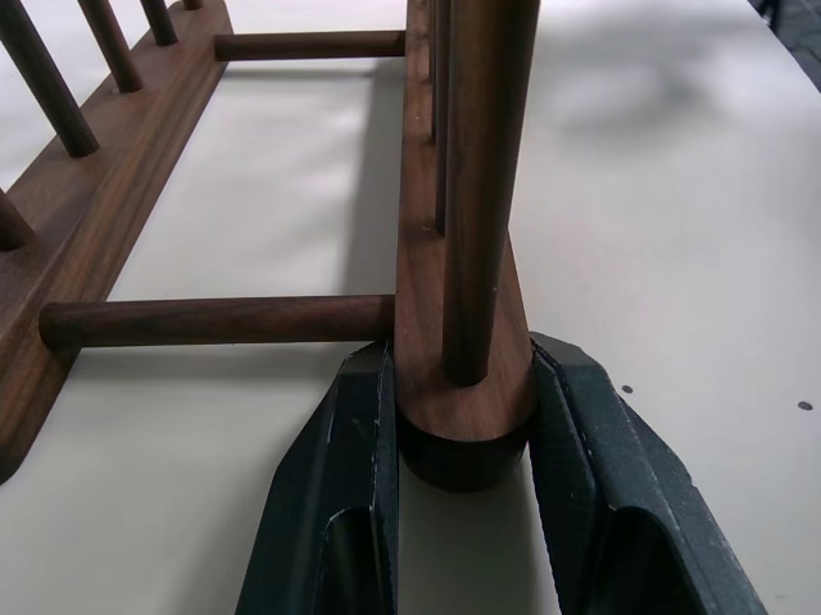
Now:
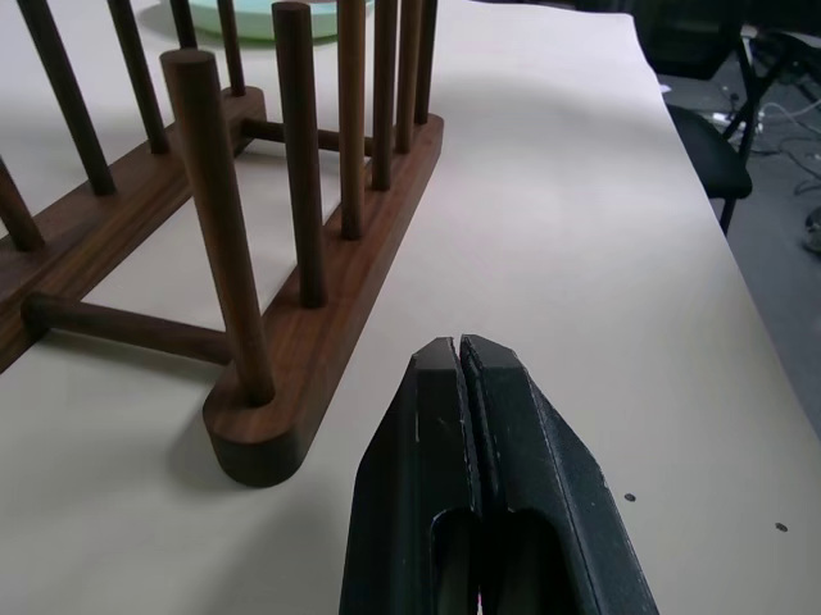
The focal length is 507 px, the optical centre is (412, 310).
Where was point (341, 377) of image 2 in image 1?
hidden
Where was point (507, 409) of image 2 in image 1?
on the gripper
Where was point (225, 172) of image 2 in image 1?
moved
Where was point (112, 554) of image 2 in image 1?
out of view
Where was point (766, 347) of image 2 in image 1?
out of view
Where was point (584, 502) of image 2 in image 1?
on the gripper
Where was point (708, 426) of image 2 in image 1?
out of view
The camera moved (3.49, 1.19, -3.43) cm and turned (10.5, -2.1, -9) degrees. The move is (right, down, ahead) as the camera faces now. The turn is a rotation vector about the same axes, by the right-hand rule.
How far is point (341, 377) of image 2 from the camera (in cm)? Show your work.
Same point in image 1: hidden, so can't triangulate
Depth ≈ 15.0 cm
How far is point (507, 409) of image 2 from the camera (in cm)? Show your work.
Same point in image 1: it moves with the camera, so can't triangulate
Depth ≈ 7.2 cm
